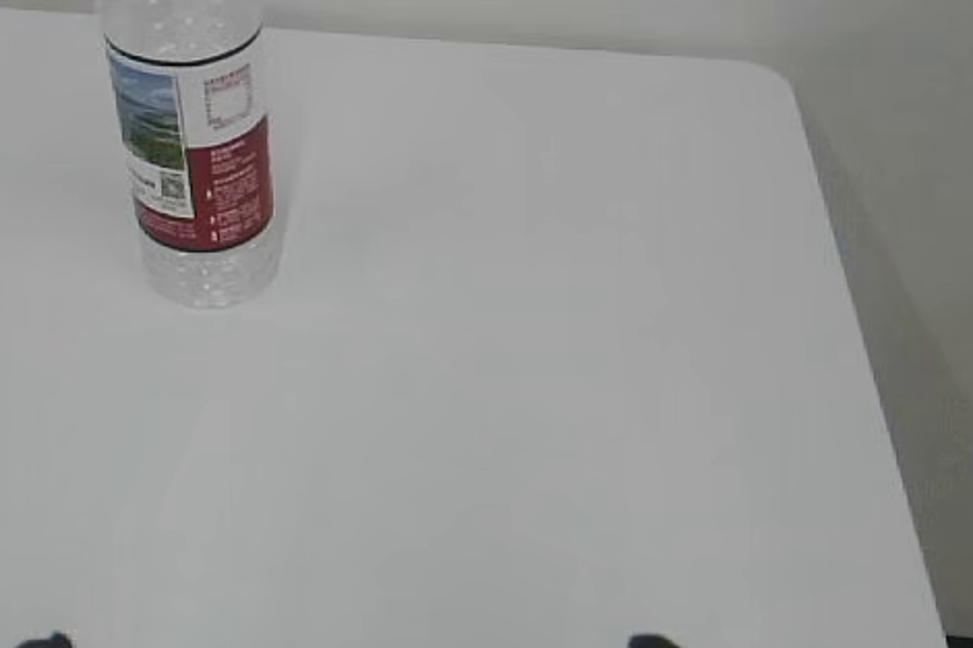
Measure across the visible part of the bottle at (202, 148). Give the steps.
Actual size: about 5.8 cm
Edge pixels: (127, 156), (267, 143)
Apparent size = sqrt((267 - 127)^2 + (156 - 143)^2) = 141 px
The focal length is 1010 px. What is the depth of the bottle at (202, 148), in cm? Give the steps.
Distance from the camera = focal length * actual size / apparent size = 1010 * 5.8 / 141 = 41.5 cm
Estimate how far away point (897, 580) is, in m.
0.392
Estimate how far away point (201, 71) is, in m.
0.381
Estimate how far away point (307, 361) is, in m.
0.457
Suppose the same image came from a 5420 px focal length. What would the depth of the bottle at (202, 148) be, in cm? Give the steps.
Distance from the camera = focal length * actual size / apparent size = 5420 * 5.8 / 141 = 223.0 cm
